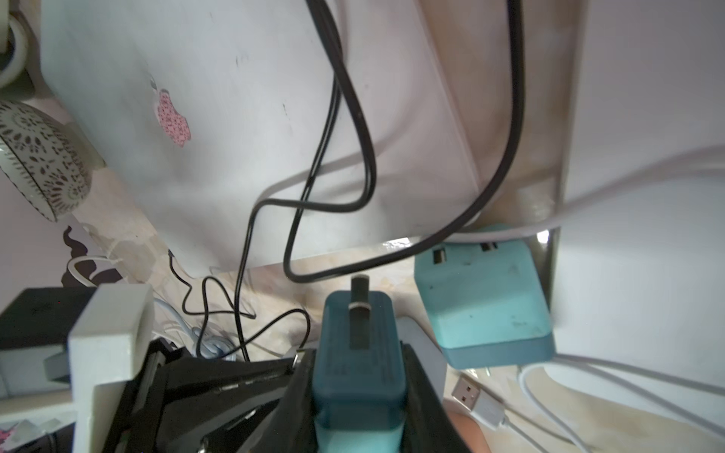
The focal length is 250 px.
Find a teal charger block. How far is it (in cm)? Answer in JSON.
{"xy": [479, 285], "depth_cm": 9.2}
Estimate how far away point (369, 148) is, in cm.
10.3
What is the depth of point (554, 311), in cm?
10.0
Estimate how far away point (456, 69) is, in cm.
8.5
